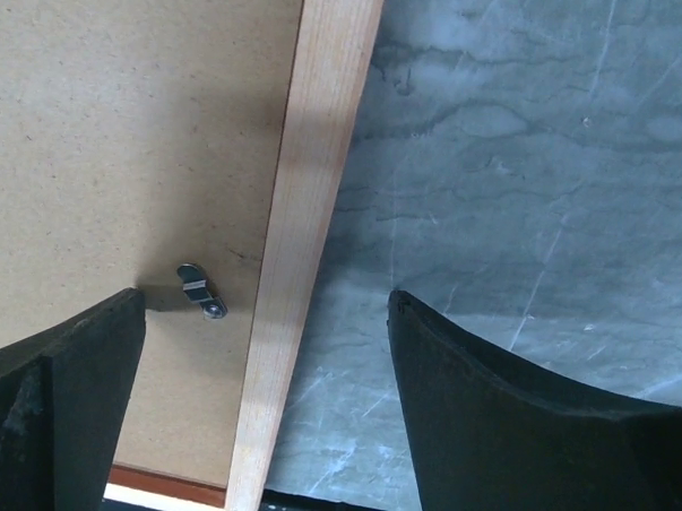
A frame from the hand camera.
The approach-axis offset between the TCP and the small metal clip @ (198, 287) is 0.006 m.
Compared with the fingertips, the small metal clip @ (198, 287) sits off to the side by 0.021 m to the left.
